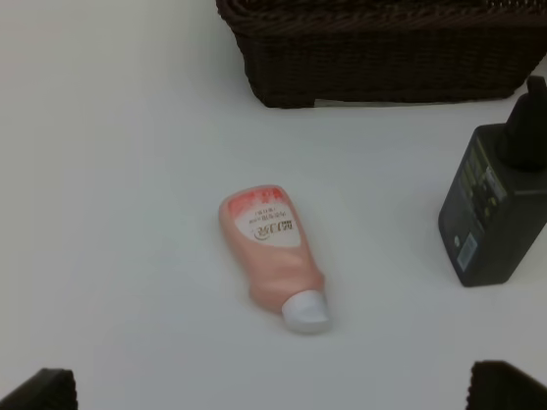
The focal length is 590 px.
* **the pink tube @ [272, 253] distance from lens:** 40.0cm
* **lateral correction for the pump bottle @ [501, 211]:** Right
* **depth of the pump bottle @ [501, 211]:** 35.3cm
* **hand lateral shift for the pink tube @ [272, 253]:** 1.0cm to the right
